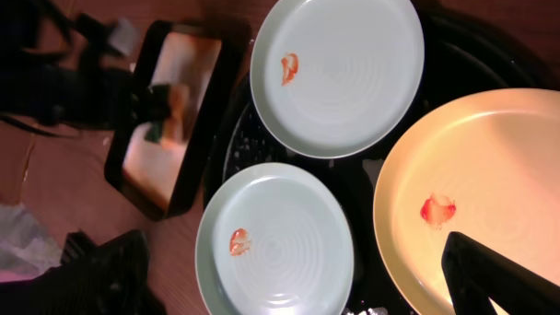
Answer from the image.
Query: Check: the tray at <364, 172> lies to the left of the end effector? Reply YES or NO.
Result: NO.
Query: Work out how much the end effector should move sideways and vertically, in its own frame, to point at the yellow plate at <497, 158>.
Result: Right 15.4 cm / down 2.9 cm.
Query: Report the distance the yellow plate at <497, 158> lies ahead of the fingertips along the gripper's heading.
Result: 12.9 cm.
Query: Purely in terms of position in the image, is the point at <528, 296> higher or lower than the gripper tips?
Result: Lower.
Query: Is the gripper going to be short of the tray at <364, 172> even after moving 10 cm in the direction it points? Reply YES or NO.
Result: YES.
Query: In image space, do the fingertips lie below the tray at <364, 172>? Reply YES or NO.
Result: YES.
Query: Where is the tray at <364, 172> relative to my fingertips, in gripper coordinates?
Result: Right 6.9 cm / down 7.2 cm / forward 18.5 cm.
